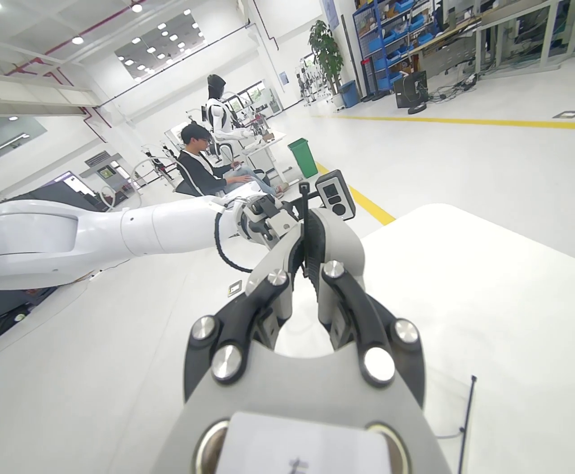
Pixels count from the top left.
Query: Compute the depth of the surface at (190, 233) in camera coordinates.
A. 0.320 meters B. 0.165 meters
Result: A
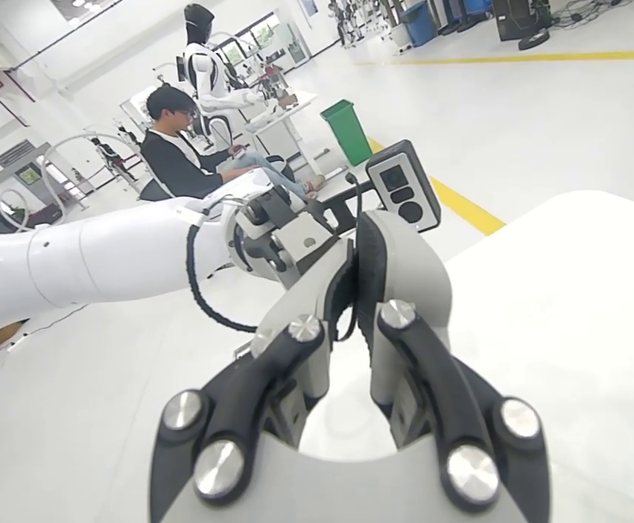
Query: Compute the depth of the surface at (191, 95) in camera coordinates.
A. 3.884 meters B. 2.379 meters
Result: B
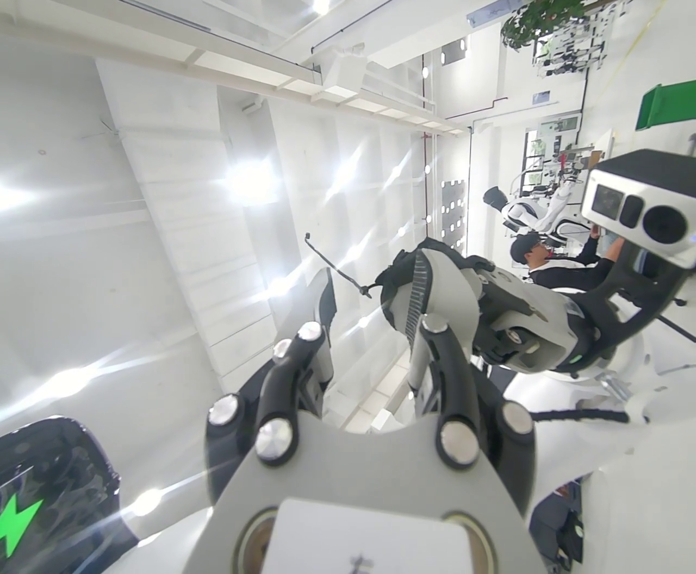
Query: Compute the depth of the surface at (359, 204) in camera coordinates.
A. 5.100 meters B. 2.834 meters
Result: A
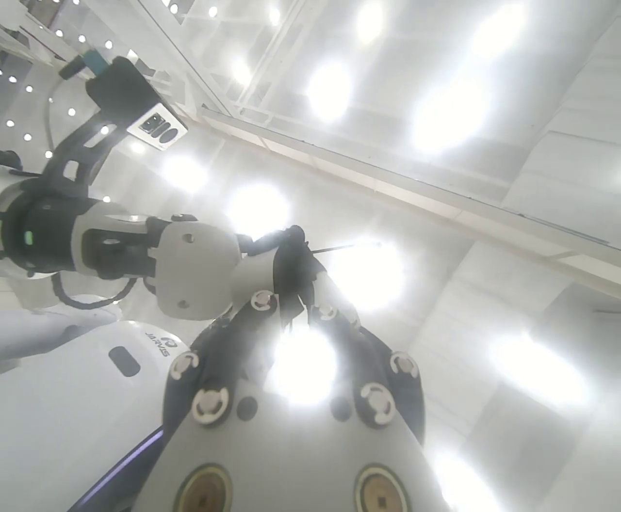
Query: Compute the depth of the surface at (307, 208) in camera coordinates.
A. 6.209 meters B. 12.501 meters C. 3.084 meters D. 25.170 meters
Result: C
